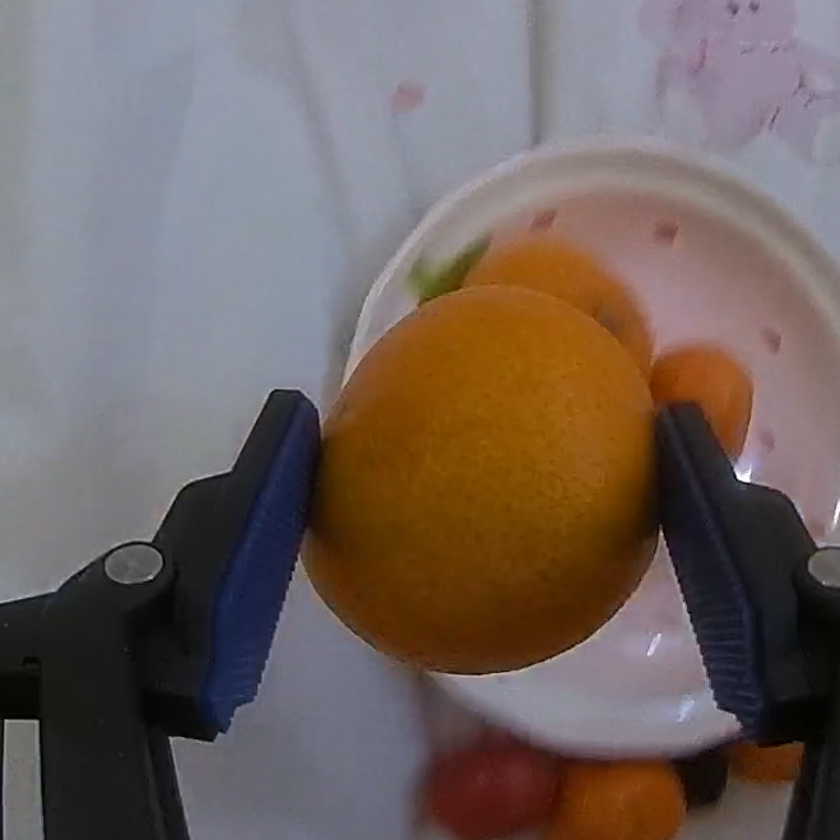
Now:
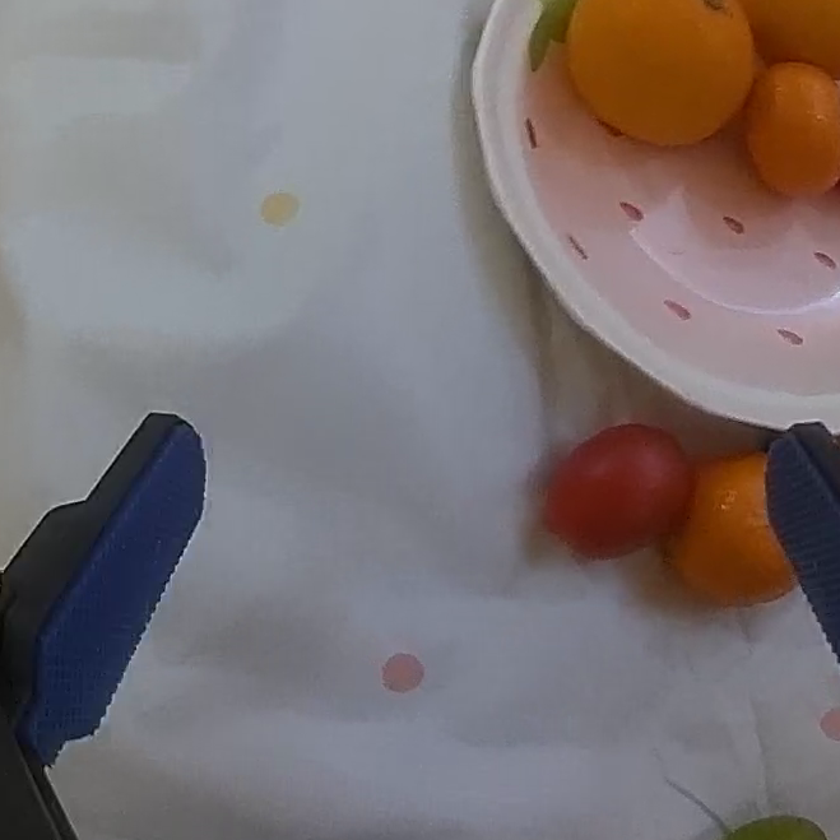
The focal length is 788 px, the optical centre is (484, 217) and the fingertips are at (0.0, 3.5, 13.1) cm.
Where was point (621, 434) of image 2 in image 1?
[497, 750]
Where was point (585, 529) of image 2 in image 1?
[467, 827]
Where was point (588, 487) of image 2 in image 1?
[468, 798]
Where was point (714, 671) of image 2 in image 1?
out of view
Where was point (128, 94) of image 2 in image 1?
out of view
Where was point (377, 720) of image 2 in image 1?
out of view
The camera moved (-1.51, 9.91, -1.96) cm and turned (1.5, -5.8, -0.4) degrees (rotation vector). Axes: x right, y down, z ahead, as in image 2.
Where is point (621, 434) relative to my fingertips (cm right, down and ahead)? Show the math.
Same point in image 1: (497, 750)
Lens distortion: too large to triangulate
Estimated depth ≈ 19.5 cm
Right of the camera ≈ 3.5 cm
Down from the camera ≈ 5.6 cm
Offset = (right, down, depth) - fingertips = (3.5, 5.6, 19.5) - (0.0, 3.5, 13.1) = (3.5, 2.1, 6.4) cm
Would the fingertips close on that exact spot? no
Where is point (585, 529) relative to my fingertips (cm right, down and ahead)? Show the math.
Same point in image 1: (467, 827)
Lens distortion: too large to triangulate
Estimated depth ≈ 18.6 cm
Right of the camera ≈ 2.6 cm
Down from the camera ≈ 7.9 cm
Offset = (right, down, depth) - fingertips = (2.6, 7.9, 18.6) - (0.0, 3.5, 13.1) = (2.6, 4.4, 5.5) cm
Would the fingertips close on that exact spot? no
